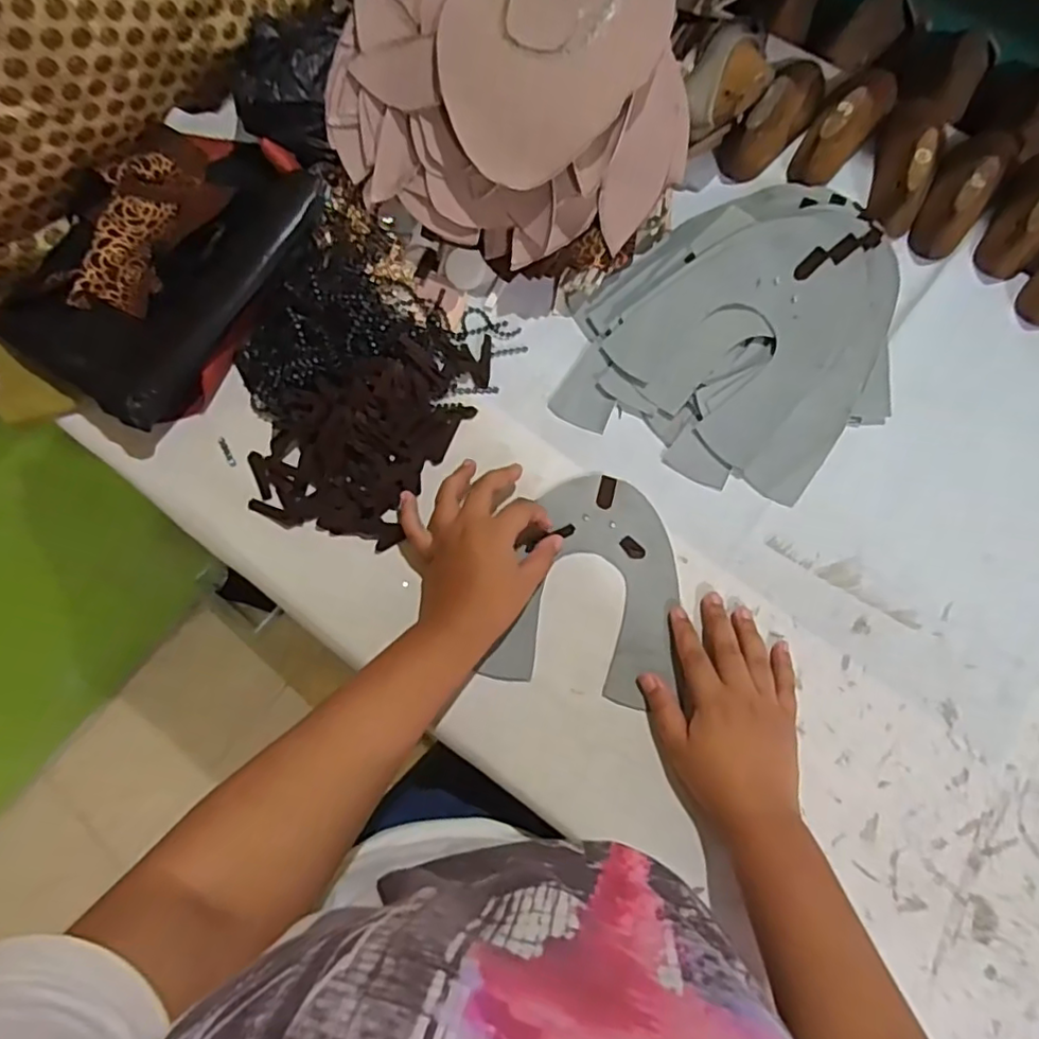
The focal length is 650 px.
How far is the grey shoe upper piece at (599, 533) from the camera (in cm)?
48.1
